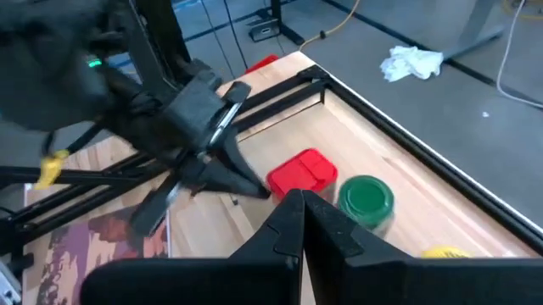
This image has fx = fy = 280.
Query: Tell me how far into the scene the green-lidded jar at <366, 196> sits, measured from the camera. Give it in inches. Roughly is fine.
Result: 9 inches
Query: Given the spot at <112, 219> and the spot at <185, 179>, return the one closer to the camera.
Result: the spot at <185, 179>
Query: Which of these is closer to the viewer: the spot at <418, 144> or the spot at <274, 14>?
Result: the spot at <418, 144>
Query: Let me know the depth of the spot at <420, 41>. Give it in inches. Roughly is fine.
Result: 82 inches
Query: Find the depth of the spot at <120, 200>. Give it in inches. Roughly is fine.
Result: 22 inches
